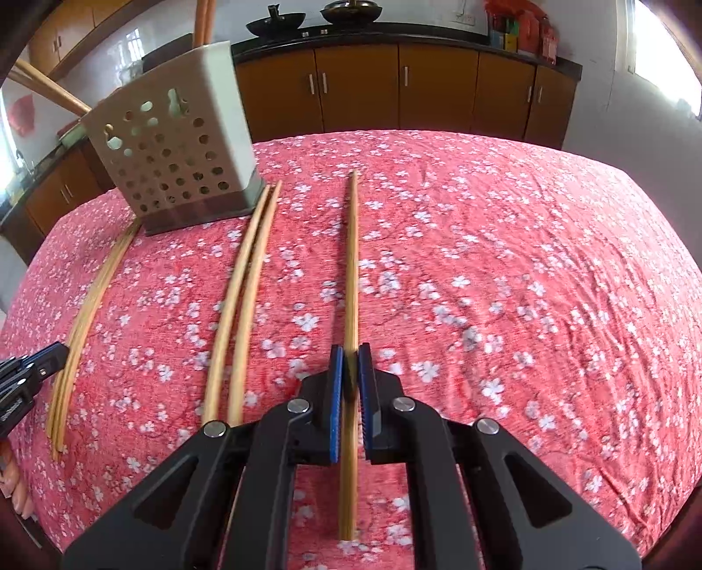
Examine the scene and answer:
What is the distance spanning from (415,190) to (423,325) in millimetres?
127

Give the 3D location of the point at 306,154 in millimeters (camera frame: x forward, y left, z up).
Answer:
(265, 47, 141)

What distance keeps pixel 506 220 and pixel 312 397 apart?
19.2cm

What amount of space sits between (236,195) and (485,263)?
0.622ft

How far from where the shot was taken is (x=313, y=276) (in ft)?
0.529

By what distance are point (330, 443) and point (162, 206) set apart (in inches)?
9.00

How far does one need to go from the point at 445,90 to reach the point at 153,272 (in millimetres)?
1402

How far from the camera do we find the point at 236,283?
0.155 metres

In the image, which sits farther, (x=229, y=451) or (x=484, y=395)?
(x=484, y=395)

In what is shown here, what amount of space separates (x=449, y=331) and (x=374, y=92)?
1.283m

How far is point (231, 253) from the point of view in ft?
0.589

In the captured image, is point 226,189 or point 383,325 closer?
point 383,325

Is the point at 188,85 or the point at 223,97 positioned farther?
the point at 223,97

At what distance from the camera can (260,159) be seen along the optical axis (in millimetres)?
269

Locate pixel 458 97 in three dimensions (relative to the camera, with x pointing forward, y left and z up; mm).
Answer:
(1033, -539, 938)

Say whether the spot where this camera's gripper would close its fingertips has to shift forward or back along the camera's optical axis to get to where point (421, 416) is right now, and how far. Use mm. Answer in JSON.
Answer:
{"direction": "back", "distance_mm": 58}

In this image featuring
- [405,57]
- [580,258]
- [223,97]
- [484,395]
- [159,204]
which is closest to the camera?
[484,395]

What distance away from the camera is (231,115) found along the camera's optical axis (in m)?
0.154

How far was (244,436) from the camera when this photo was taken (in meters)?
0.069

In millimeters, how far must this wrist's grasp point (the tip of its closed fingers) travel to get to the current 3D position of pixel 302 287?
53

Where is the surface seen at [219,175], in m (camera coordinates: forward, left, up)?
(0.176, 0.099, 0.083)

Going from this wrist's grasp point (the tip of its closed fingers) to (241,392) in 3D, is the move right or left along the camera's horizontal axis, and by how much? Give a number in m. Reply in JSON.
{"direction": "left", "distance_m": 0.054}

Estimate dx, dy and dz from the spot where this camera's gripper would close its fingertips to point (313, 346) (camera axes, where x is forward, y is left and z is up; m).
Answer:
(0.004, 0.019, 0.006)

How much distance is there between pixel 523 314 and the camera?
0.134 metres

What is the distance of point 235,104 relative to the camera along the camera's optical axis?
158 mm

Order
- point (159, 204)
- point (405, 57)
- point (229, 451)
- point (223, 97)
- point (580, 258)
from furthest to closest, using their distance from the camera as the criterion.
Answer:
point (405, 57) → point (159, 204) → point (580, 258) → point (223, 97) → point (229, 451)

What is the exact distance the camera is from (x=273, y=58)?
83.4cm
